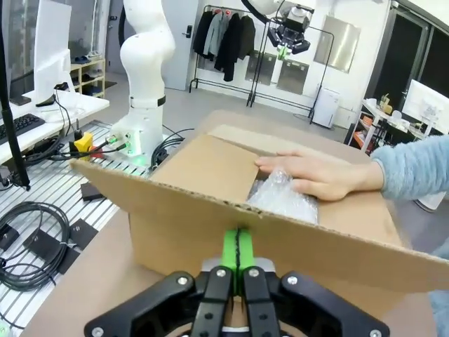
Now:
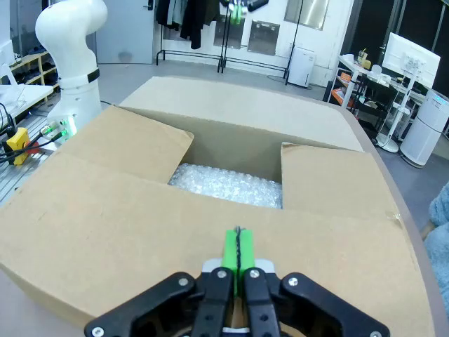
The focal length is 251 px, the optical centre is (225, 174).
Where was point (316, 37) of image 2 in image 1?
[342, 79]
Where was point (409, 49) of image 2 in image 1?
[428, 96]
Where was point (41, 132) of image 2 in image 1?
[107, 140]
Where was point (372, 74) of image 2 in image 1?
[392, 120]
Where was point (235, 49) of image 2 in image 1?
[265, 85]
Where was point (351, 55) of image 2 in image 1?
[374, 100]
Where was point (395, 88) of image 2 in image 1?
[413, 133]
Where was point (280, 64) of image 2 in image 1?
[306, 104]
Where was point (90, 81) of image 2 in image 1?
[158, 105]
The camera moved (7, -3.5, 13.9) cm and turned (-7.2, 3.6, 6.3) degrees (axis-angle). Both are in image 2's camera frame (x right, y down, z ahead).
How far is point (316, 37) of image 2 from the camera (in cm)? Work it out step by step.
Match in image 1: (342, 79)
Lens distortion: too large to triangulate
Depth ≈ 337.6 cm
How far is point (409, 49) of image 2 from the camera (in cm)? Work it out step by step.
Match in image 1: (428, 96)
Lens distortion: too large to triangulate
Depth ≈ 193.0 cm
